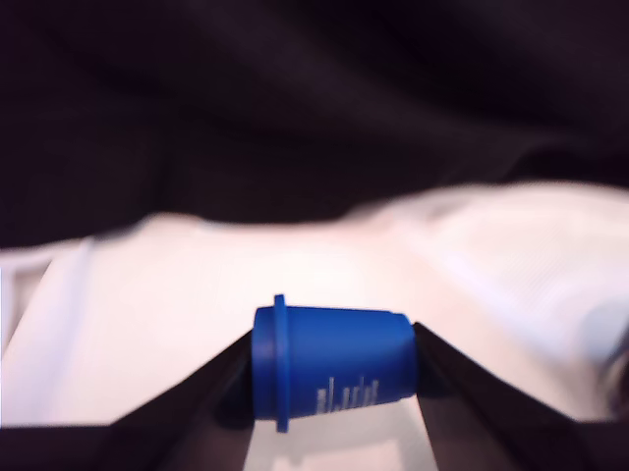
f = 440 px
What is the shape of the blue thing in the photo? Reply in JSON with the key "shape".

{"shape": "tapered cylinder with a rim near one end"}

What's the distance from my viewpoint to point (550, 416) in centimetres? Tell me briefly.

8.0cm from the camera.

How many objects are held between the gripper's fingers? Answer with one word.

One

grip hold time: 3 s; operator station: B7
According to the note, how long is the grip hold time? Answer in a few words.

3 seconds

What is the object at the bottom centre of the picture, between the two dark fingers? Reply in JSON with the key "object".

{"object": "coffee capsule"}

Out of point (250, 303) and the blue coffee capsule at (332, 363), which one is the farther away? Tell me briefly.

Farther: point (250, 303)

Given point (533, 356) and point (206, 366), return the one closer to the camera. Answer in a sentence.

The closer one is point (206, 366).

